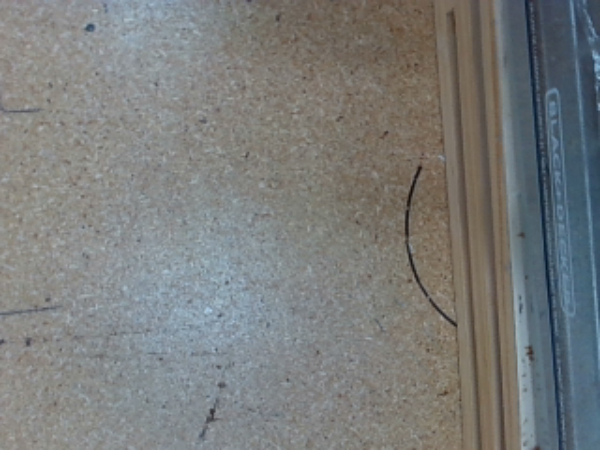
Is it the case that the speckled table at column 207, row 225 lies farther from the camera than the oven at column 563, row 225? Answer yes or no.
Yes.
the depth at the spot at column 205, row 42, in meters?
Maybe 0.25 m.
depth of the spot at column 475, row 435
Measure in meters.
It's roughly 0.26 m from the lens.
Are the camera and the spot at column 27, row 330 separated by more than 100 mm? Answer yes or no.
Yes.
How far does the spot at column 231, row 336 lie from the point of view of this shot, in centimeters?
Estimated at 26 cm.
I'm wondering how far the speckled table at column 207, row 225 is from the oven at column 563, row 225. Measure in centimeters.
That's roughly 14 cm.
